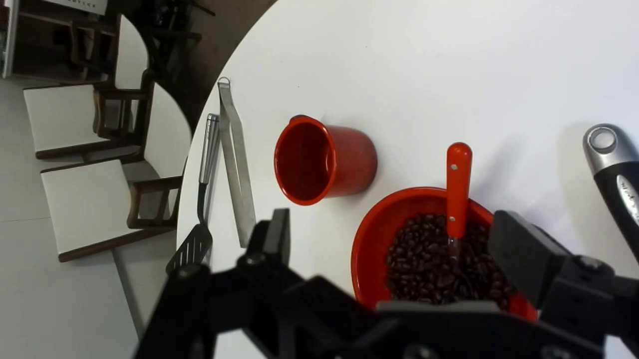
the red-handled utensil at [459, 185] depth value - 291mm
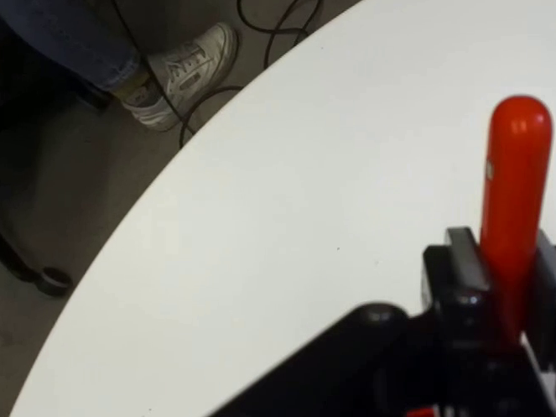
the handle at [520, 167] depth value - 130mm
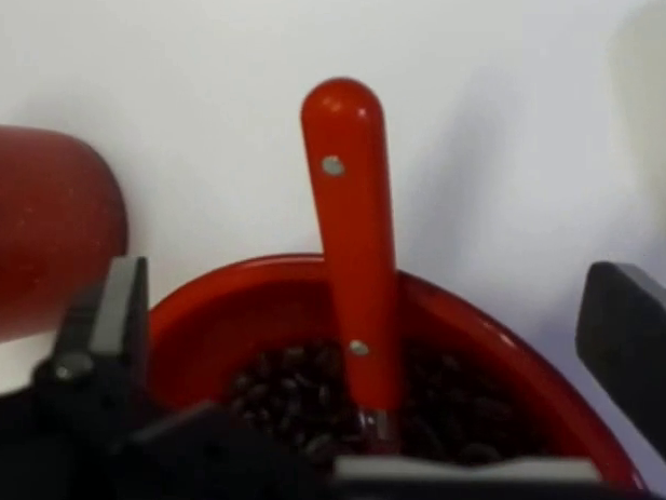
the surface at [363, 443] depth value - 258mm
